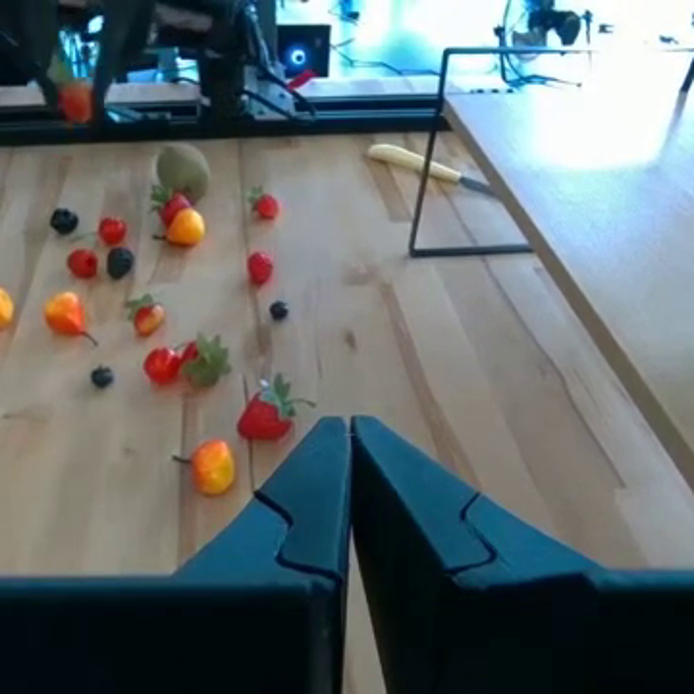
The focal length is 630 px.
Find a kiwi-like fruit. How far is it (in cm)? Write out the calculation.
Position in the image: (182, 170)
Endpoints: (158, 154), (207, 184)
Size in pixels = √((207 − 158)² + (184 − 154)²) = 57 px
Physical size ≈ 5.7 cm
Depth = focal length × physical size / size in pixels = 630 × 5.7 / 57 = 63.0 cm
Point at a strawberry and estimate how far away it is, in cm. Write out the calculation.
Position in the image: (268, 415)
Endpoints: (248, 439), (289, 393)
Size in pixels = √((289 − 248)² + (439 − 393)²) = 62 px
Physical size ≈ 3.9 cm
Depth = focal length × physical size / size in pixels = 630 × 3.9 / 62 = 39.6 cm
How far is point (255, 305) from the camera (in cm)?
51.2
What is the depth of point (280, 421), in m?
0.39
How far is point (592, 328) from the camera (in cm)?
27.8
